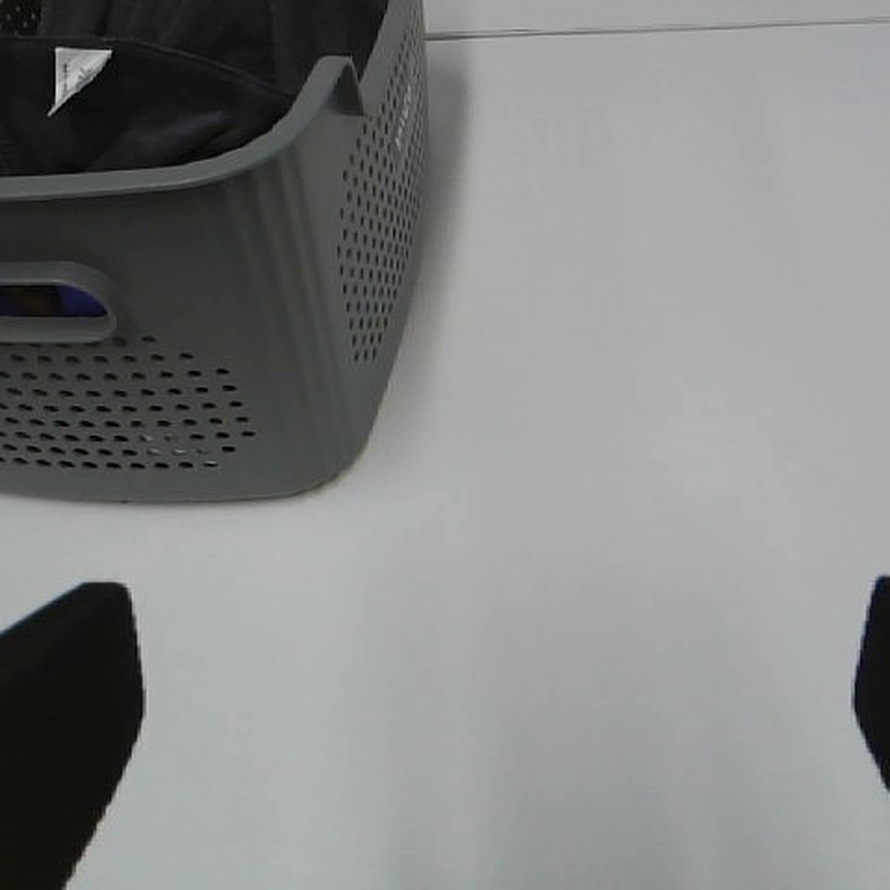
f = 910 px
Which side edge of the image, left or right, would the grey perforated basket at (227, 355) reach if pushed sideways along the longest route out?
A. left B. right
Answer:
B.
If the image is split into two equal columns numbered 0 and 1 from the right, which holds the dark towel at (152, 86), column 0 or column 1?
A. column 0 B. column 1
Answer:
B.
